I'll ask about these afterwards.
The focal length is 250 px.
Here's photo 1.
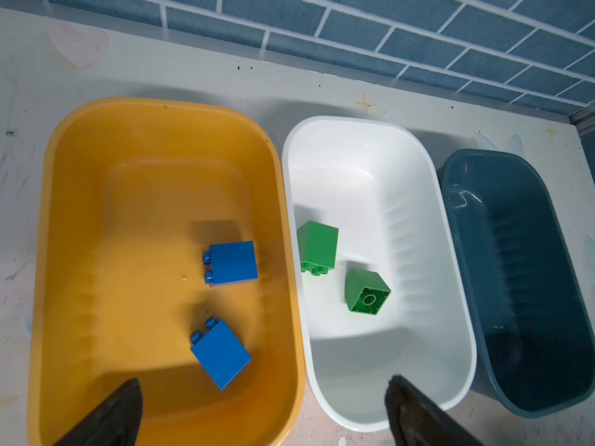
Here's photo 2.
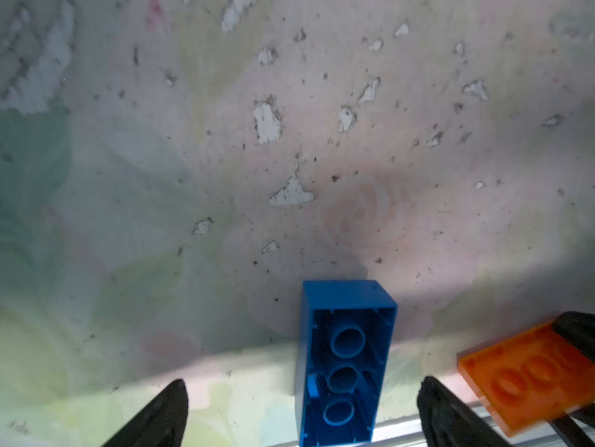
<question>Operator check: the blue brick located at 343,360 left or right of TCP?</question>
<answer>Right.</answer>
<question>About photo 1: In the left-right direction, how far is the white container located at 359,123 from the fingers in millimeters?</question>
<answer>That's 95 millimeters right.</answer>
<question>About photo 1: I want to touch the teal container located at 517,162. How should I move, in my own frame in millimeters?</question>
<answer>You'd move 292 millimeters right, 37 millimeters up and 227 millimeters forward.</answer>
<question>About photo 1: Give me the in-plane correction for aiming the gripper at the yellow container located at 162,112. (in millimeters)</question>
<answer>Correction is 77 millimeters left and 85 millimeters up.</answer>
